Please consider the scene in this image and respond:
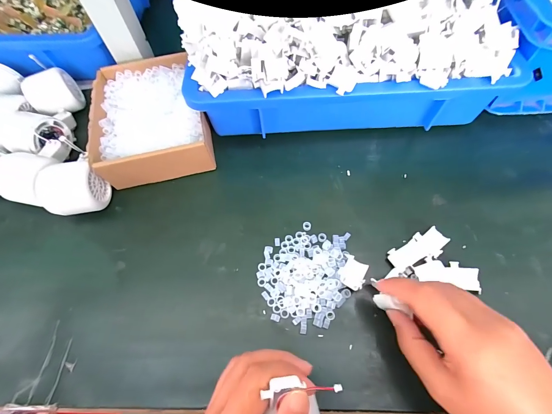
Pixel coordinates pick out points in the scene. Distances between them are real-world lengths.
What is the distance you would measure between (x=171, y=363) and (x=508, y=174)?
43.1 cm

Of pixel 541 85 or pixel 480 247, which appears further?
pixel 541 85

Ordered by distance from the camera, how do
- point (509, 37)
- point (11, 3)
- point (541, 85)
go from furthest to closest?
1. point (11, 3)
2. point (541, 85)
3. point (509, 37)

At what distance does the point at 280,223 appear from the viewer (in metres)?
0.320

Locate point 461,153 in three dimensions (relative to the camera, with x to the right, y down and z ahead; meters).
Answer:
(0.235, -0.067, 0.352)

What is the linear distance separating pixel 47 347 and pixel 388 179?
40.2 centimetres

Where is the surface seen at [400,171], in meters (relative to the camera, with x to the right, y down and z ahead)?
(0.155, -0.044, 0.345)

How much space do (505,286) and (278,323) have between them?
0.229 m

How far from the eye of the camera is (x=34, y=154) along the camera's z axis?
1.119 ft

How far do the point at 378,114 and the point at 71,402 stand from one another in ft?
1.425

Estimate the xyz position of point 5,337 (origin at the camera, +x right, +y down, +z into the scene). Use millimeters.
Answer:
(-270, 130, 278)

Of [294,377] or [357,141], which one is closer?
[294,377]

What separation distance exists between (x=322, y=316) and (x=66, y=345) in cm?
25.2

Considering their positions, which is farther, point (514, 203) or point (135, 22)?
point (135, 22)

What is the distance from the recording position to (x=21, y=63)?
40.7 centimetres

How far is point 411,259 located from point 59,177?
39.8cm

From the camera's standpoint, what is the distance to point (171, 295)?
293 millimetres

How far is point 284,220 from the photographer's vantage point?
0.321 meters

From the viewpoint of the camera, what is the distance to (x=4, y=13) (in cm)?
47.0

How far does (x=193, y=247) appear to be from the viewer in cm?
31.8

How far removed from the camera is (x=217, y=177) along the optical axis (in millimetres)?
357

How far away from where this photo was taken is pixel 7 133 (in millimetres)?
351

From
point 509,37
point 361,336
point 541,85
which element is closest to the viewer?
point 361,336
